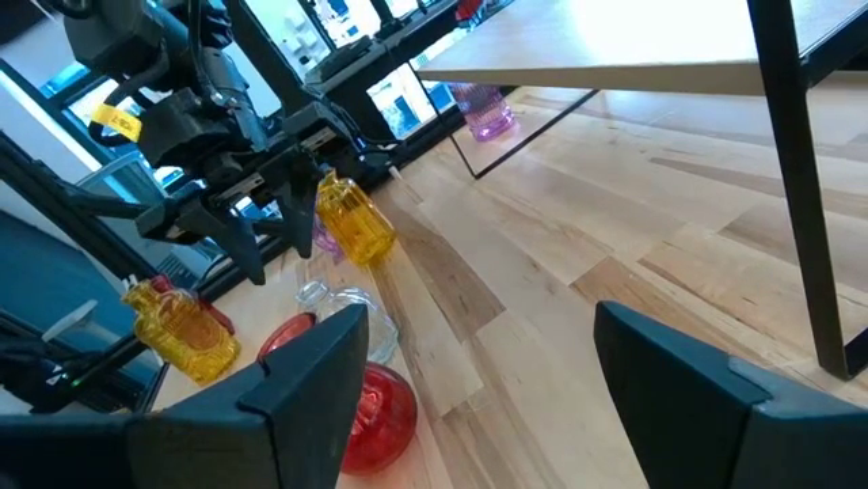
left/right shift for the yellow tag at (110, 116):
left 0.26 meters
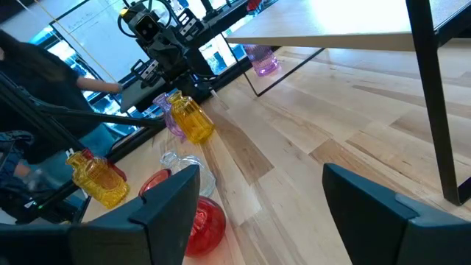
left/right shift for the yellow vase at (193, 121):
left 0.11 meters
